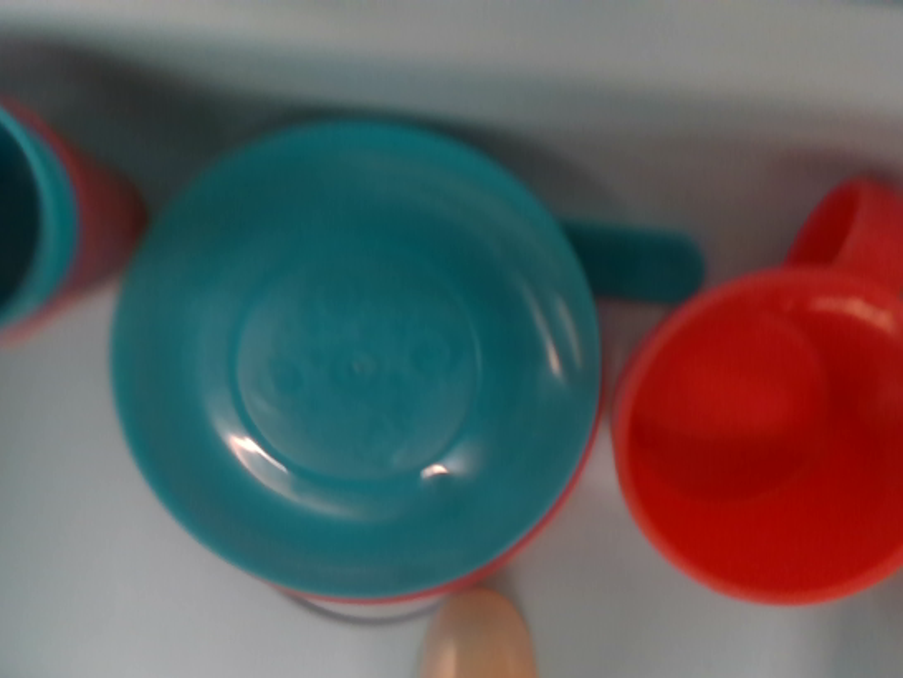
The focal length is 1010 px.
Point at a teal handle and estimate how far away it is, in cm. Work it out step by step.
Position in the image: (639, 260)
Edges: (626, 299), (635, 229)
Size in pixels = √((635 - 626)² + (299 - 229)²) = 71 px
Physical size ≈ 1.5 cm
Depth = focal length · physical size / size in pixels = 1010 · 1.5 / 71 = 21.3 cm
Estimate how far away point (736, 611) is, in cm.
21.6
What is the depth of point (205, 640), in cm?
22.9
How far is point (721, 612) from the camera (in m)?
0.217
